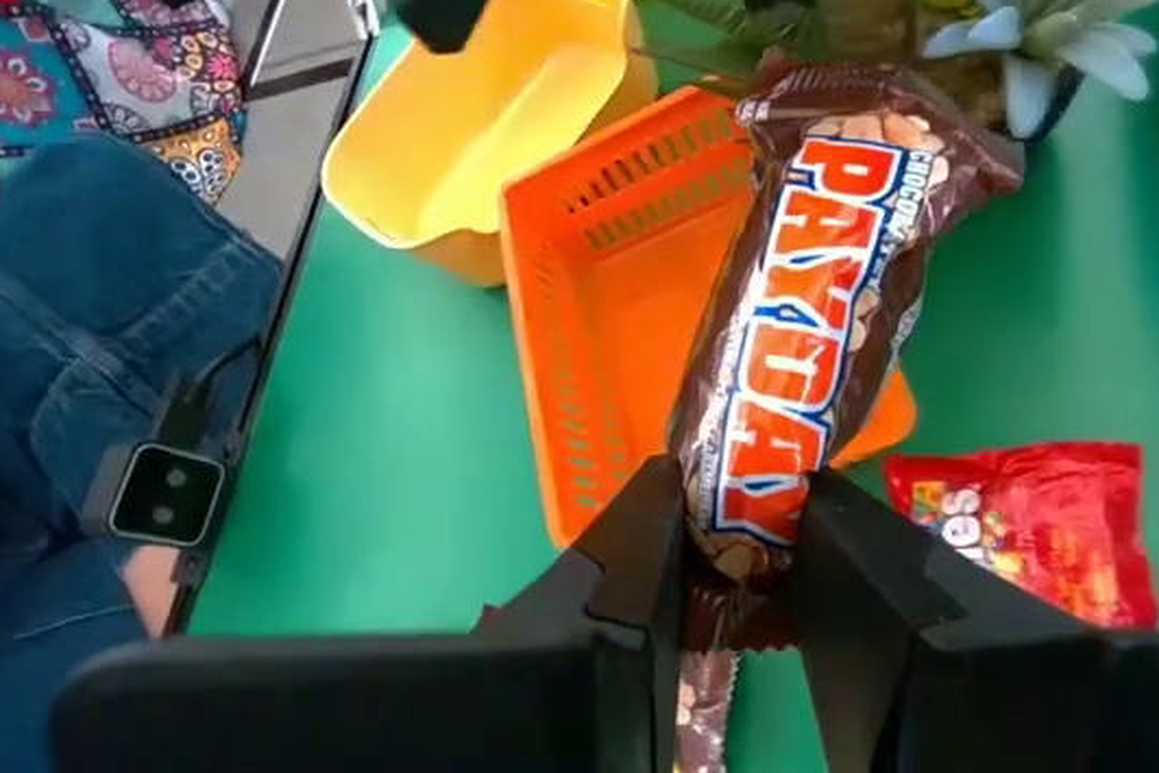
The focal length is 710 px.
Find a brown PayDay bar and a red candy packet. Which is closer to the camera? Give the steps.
Brown PayDay bar: pixel (879, 166), depth ≈ 9.6 cm
Red candy packet: pixel (1033, 508), depth ≈ 21.1 cm
Comparison: 9.6 < 21.1
Answer: brown PayDay bar
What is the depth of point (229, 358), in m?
0.38
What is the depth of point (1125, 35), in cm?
17.4
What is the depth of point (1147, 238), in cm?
23.4
